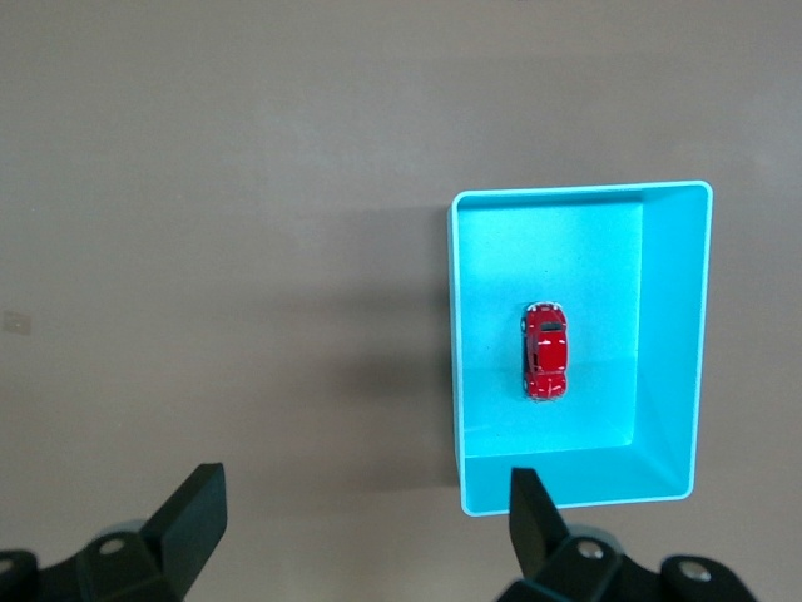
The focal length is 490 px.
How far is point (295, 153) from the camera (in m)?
0.508
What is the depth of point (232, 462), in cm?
56.2
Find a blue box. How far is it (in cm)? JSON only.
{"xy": [619, 253], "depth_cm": 54.6}
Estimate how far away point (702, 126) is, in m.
0.525
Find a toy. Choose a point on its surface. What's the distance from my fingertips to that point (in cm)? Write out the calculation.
Where the fingertips would meet: pixel (372, 479), depth ≈ 16.4 cm
Toy: pixel (544, 325), depth ≈ 52.1 cm
Ahead = object depth - fingertip depth = 52.1 - 16.4 = 35.7 cm
Right of the fingertips ≈ 16.1 cm
Down from the fingertips ≈ -3.6 cm
Distance = √(ahead² + right² + down²) = √(35.7² + 16.1² + (-3.6)²) = 39.3 cm
